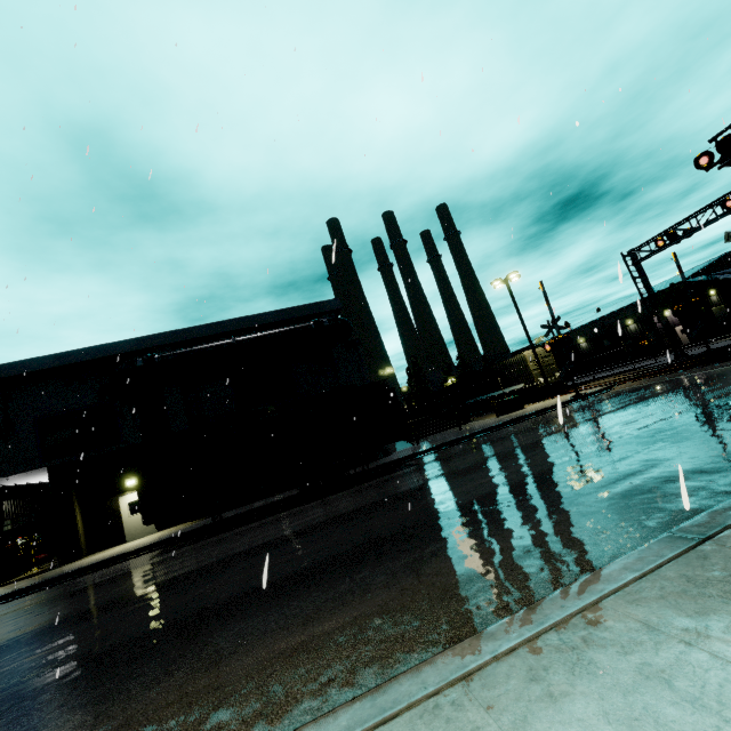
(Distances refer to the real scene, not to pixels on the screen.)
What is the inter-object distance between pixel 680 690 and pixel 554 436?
11531 millimetres

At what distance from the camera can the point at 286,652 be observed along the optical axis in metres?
4.05

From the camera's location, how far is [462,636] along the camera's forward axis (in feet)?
11.1

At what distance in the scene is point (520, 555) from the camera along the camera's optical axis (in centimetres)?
461

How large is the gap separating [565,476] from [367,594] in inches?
189

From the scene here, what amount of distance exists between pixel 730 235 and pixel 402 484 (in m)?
10.2

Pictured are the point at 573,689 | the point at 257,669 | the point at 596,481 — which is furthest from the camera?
the point at 596,481

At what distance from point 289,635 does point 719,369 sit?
825 inches

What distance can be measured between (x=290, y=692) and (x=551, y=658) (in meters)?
2.37

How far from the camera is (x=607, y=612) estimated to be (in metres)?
2.69

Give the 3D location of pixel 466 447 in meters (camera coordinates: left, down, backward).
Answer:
(-4.71, 3.81, -17.03)

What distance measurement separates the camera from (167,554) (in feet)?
43.3

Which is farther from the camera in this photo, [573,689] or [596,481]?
[596,481]

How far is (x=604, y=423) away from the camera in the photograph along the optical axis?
12.0m

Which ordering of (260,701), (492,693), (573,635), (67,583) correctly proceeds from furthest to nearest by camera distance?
(67,583) > (260,701) > (573,635) > (492,693)

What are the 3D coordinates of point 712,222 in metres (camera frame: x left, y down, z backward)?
(-22.10, -9.14, -23.30)

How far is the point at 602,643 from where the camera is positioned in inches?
95.0

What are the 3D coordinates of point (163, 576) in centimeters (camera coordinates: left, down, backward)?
(542, 567, -983)

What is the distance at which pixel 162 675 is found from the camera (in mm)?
4414

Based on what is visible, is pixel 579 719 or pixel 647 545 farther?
pixel 647 545

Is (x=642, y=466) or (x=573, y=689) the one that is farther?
(x=642, y=466)

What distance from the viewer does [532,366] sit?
2962 cm

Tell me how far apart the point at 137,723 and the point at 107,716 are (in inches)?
24.0
